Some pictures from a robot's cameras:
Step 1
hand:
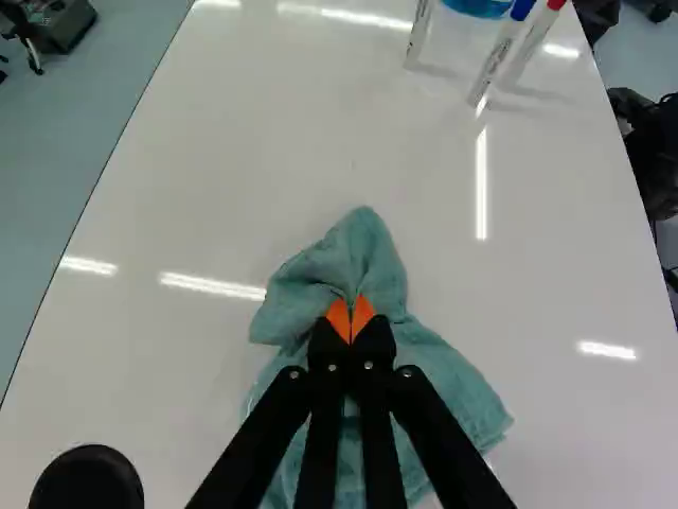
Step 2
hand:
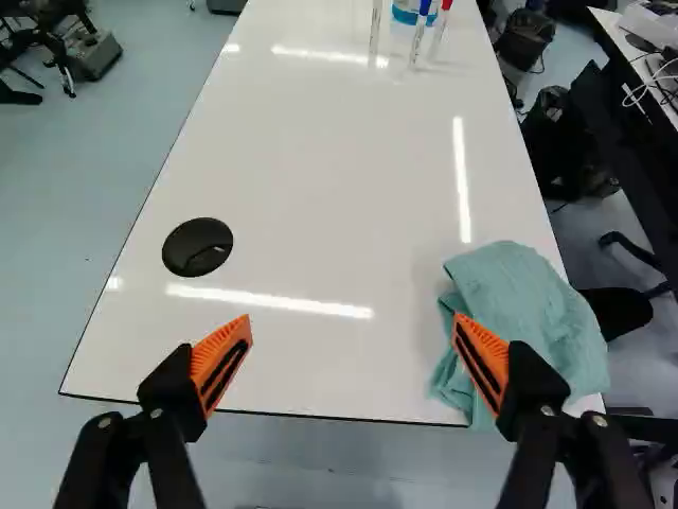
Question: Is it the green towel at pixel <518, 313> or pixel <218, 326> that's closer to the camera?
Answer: The green towel at pixel <518, 313>

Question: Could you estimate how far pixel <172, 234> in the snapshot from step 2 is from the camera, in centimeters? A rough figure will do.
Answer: 34 cm

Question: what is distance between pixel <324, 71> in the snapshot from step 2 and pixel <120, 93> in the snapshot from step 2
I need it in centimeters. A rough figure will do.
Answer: 189 cm

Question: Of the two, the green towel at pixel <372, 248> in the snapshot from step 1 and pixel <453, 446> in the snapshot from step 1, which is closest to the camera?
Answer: Pixel <453, 446> in the snapshot from step 1

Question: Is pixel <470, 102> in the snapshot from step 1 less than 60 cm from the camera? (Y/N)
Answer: Y

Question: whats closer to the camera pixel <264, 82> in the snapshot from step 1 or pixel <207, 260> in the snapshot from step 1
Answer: Pixel <207, 260> in the snapshot from step 1

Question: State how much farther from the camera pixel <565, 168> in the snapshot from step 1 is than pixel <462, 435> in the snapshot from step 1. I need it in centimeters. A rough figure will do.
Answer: 20 cm

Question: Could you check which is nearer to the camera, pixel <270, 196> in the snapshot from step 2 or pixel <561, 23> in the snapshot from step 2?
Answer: Pixel <270, 196> in the snapshot from step 2

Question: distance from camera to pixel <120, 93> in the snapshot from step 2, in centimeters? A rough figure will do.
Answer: 156 cm

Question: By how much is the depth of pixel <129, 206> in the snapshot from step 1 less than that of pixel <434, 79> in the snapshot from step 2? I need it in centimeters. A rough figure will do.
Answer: 27 cm

